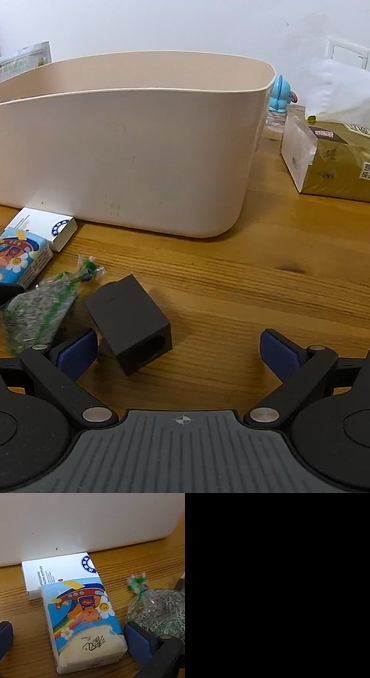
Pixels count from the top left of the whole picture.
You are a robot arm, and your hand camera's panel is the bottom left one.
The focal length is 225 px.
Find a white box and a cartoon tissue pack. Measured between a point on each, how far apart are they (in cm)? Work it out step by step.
White box: at (58, 567), depth ≈ 18.7 cm
Cartoon tissue pack: at (85, 624), depth ≈ 14.8 cm
Offset in the image plane ≈ 4.4 cm
Depth offset = 18.7 - 14.8 = 3.9 cm
Straight-line distance = sqrt(offset in the image plane^2 + depth offset^2) = sqrt(4.4^2 + 3.9^2) = 5.9 cm
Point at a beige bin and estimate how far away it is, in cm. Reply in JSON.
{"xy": [40, 495], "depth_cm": 13.7}
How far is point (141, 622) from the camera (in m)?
0.150
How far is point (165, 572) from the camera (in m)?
0.217
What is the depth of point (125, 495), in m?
0.159
